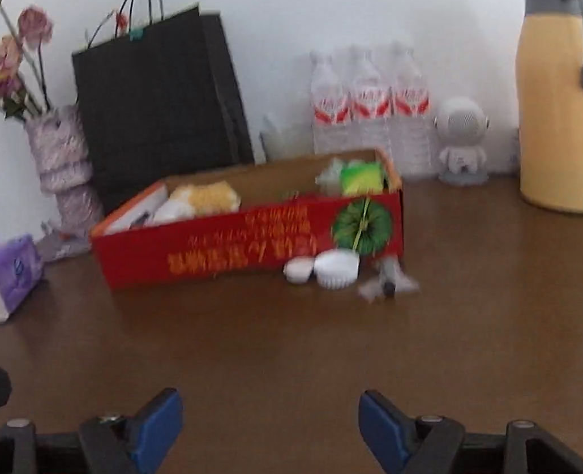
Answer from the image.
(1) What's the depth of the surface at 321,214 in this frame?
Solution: about 385 millimeters
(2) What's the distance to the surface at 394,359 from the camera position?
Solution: about 264 millimeters
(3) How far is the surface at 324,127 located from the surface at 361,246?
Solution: about 299 millimeters
